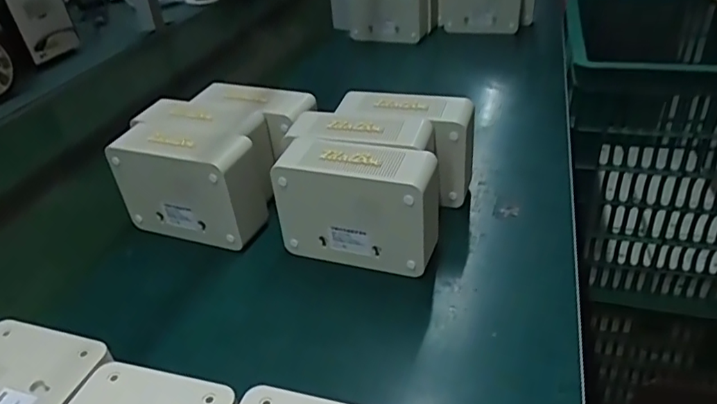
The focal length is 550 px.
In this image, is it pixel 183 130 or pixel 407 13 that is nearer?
pixel 183 130

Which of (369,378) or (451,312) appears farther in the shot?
(451,312)

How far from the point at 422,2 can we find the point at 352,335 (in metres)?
0.750

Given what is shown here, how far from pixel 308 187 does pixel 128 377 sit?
204mm

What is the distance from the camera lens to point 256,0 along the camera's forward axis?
5.133 ft

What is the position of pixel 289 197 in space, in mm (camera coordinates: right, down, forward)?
(-62, -4, 492)

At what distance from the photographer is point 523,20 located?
1.028 metres

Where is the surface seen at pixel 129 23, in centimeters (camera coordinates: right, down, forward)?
(-48.7, -37.8, 116.9)

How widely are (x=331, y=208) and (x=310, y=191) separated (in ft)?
0.078

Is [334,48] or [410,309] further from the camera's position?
[334,48]

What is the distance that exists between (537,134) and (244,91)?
365 millimetres

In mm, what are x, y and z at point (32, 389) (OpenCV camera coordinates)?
(-211, 121, 356)

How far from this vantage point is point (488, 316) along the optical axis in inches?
17.69

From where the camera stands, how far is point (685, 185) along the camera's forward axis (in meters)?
0.760

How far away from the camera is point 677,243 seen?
810mm

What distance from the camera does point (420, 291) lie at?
482mm

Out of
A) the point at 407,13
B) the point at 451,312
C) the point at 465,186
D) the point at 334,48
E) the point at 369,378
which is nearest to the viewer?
the point at 369,378

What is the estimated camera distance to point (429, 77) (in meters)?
1.071

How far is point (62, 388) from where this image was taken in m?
0.357

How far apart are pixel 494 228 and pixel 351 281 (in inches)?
6.02

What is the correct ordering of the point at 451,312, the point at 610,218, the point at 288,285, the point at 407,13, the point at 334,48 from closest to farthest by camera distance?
the point at 451,312, the point at 288,285, the point at 610,218, the point at 407,13, the point at 334,48

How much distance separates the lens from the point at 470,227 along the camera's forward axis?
0.552 meters

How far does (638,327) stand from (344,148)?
0.690 meters
